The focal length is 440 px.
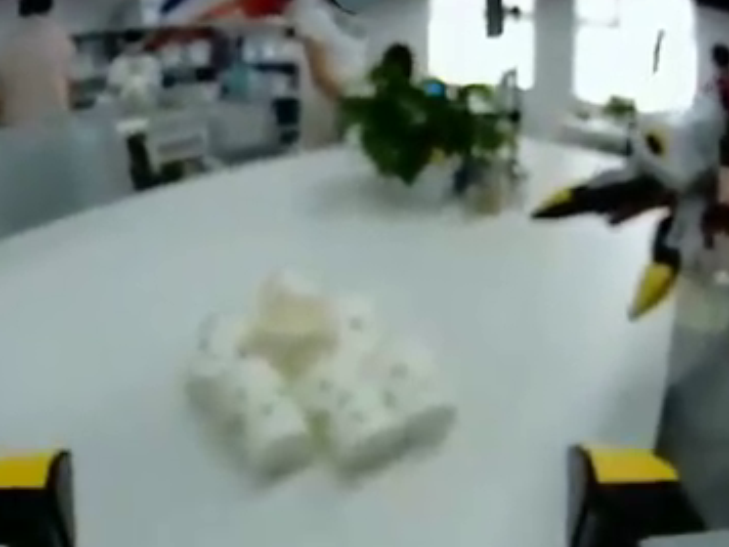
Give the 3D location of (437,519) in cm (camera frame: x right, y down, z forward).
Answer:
(6.0, 18.4, 28.9)

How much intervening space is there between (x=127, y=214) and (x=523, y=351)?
874 mm

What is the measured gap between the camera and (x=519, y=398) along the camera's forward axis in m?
0.410

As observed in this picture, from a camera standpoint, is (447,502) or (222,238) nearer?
(447,502)

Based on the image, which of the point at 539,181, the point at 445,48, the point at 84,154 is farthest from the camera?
the point at 445,48

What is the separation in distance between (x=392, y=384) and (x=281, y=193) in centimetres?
75.0

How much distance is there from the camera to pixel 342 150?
1.484m

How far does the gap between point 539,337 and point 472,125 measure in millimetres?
525

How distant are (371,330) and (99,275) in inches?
18.89

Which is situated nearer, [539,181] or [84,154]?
[84,154]

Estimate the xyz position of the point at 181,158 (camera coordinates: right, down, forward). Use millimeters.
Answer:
(-1254, -800, 2758)

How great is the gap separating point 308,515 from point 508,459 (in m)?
0.175

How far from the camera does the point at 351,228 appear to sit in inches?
32.01

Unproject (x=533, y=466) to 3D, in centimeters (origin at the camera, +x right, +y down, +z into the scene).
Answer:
(15.1, 16.4, 33.3)

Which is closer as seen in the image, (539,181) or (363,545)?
(363,545)

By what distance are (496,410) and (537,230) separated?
21.09 inches

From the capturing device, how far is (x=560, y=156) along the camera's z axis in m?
1.609

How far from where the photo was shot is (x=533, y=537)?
268 millimetres

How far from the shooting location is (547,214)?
15.71 inches

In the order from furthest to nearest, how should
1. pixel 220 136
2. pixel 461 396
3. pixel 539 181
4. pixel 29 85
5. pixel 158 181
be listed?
pixel 220 136 → pixel 158 181 → pixel 29 85 → pixel 539 181 → pixel 461 396

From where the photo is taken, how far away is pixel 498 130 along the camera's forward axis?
89.0cm

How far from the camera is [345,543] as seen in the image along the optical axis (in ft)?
0.883

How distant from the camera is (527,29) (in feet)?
14.864
